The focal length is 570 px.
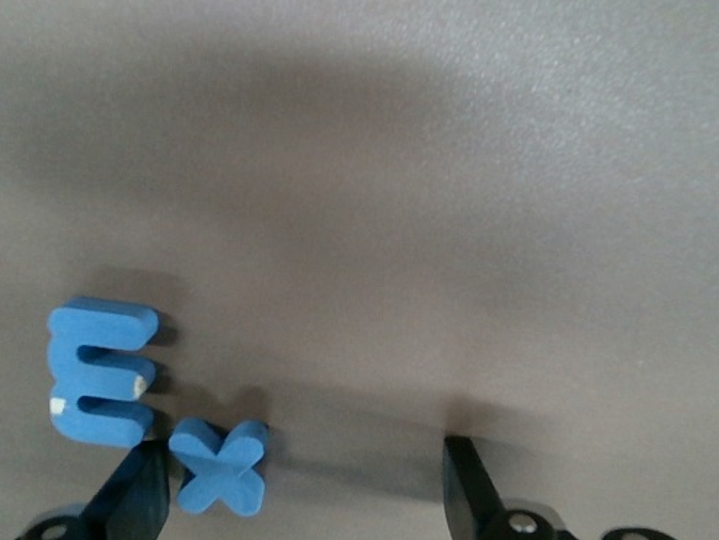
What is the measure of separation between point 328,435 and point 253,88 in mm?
89

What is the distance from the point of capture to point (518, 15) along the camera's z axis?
0.118 meters

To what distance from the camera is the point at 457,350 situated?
14.1cm

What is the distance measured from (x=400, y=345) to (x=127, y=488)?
0.071 metres

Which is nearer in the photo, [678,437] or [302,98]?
[302,98]

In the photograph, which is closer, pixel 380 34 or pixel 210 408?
pixel 380 34

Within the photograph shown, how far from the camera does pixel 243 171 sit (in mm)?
128

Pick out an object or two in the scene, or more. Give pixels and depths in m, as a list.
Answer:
- blue E-shaped letter (101, 370): 0.136 m

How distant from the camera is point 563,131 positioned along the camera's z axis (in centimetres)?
12.6

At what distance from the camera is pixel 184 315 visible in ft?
0.455

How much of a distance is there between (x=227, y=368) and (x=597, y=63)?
112 millimetres

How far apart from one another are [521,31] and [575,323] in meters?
0.069

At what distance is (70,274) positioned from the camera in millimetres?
136

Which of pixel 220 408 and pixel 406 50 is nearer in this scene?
pixel 406 50

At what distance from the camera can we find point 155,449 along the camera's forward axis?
14.5 cm

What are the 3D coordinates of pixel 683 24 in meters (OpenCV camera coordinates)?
(0.068, -0.052, 0.119)

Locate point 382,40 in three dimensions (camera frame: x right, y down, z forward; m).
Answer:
(0.005, -0.050, 0.120)

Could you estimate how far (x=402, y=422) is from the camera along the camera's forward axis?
0.147 m
